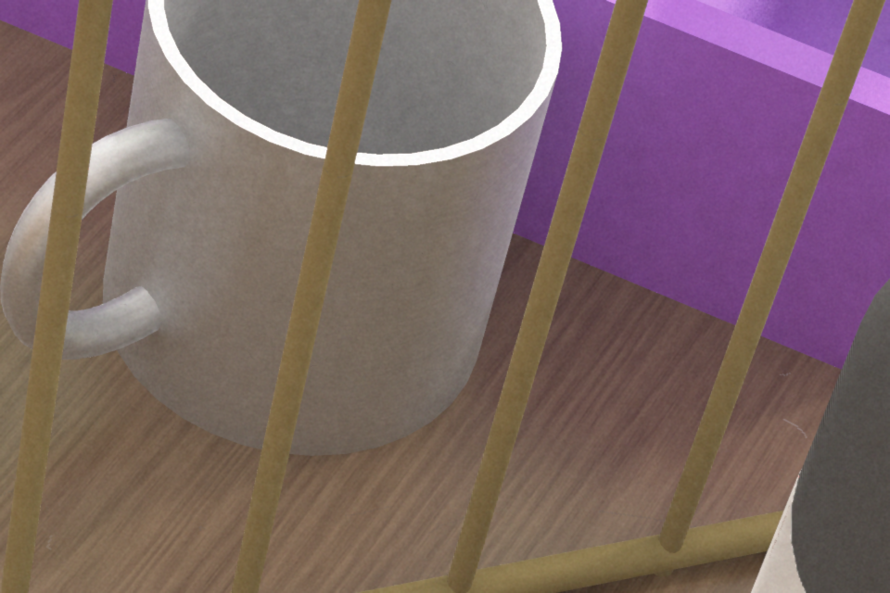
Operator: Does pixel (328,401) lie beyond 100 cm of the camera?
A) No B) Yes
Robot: A)
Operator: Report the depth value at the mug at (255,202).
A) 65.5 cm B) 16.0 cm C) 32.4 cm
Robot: A)
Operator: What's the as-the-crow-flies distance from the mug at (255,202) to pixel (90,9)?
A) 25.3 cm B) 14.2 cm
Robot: B)
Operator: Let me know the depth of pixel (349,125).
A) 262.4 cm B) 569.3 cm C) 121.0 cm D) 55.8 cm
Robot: D)
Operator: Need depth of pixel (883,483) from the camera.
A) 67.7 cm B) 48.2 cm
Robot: B)
